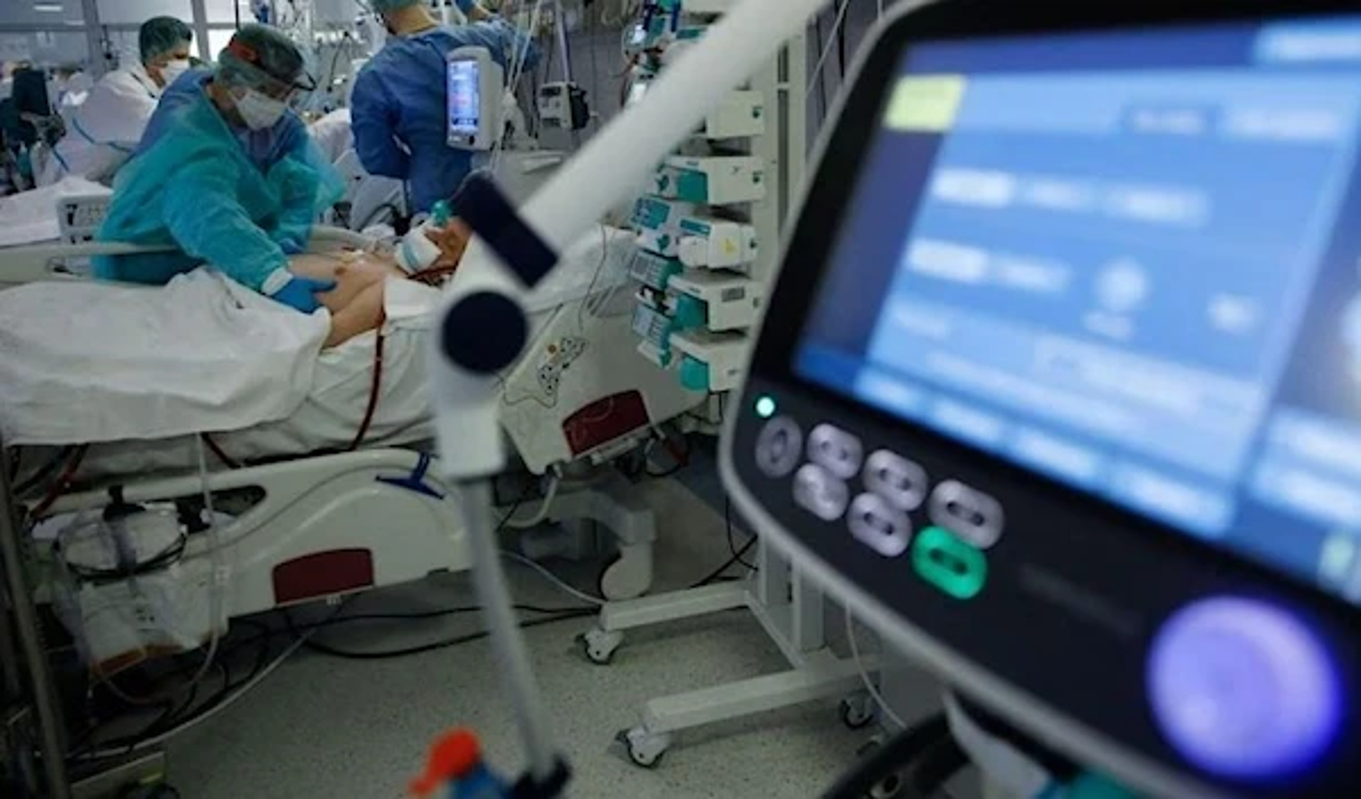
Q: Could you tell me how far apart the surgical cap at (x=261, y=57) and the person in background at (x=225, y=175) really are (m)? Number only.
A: 0.332
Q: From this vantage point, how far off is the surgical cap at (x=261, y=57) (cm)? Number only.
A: 384.0
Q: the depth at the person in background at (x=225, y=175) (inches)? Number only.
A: 149.4
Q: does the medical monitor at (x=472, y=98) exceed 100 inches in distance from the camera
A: yep
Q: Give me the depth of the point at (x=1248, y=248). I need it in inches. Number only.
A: 64.0
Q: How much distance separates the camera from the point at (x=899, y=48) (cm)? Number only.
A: 184.7
